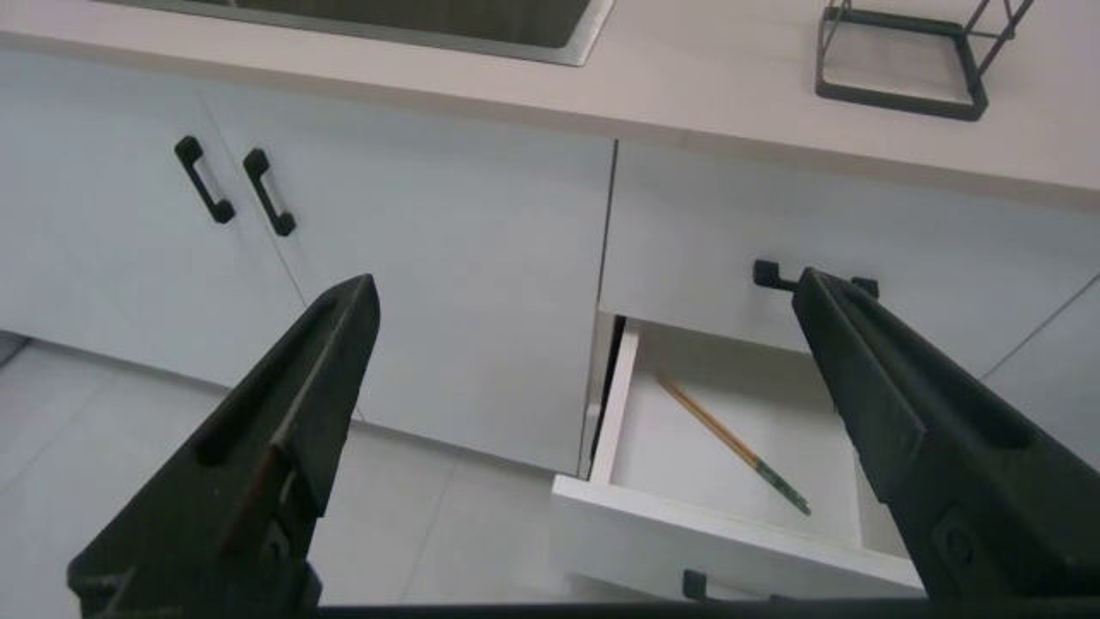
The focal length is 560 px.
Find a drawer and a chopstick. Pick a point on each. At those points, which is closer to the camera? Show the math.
Drawer: pixel (980, 263), depth ≈ 40.3 cm
Chopstick: pixel (708, 420), depth ≈ 67.2 cm
Depths: 40.3 < 67.2
Answer: drawer
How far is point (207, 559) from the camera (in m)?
0.065
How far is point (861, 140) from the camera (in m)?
0.360
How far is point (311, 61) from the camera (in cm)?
41.0
